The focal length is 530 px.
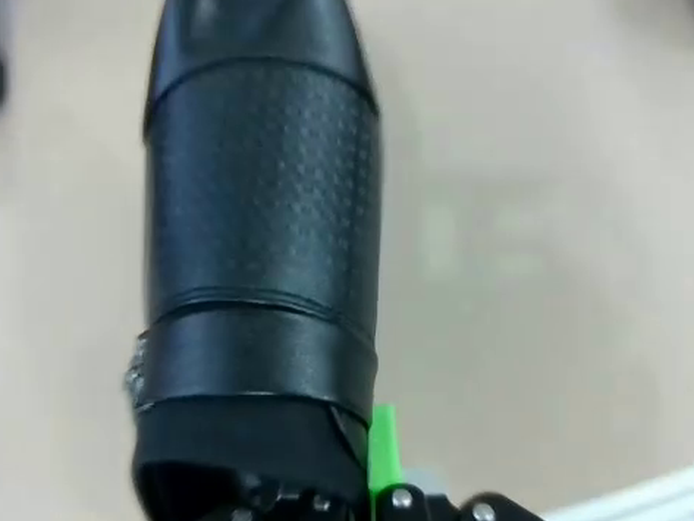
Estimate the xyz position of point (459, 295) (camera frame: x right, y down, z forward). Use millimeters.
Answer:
(70, 21, 324)

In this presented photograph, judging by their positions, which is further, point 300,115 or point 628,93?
point 628,93

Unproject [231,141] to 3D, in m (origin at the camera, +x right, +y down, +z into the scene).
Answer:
(-0.029, -0.030, 0.130)

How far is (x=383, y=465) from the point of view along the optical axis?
0.396 feet

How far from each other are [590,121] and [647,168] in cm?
5.1

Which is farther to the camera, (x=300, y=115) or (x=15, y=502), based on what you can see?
(x=15, y=502)

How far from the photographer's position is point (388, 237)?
328mm

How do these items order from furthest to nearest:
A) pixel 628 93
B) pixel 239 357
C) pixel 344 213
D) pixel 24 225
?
pixel 24 225
pixel 628 93
pixel 344 213
pixel 239 357

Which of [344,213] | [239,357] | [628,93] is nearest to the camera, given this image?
[239,357]

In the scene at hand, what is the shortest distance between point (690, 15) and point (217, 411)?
407mm

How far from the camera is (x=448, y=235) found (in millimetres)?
324

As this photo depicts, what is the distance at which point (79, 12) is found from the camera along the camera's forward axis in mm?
336

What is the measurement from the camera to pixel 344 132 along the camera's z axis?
0.14 m

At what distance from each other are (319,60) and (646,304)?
28.4 centimetres

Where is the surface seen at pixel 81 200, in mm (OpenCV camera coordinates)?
(-184, -43, 339)

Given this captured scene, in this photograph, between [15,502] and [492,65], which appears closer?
[492,65]

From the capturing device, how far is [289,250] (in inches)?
4.88

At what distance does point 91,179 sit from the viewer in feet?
1.11

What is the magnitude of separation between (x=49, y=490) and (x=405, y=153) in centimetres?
36.8

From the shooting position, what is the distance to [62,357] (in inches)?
13.53

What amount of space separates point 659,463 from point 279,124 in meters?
0.35

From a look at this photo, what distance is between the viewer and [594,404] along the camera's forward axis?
0.32 meters

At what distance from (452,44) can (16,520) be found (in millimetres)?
499
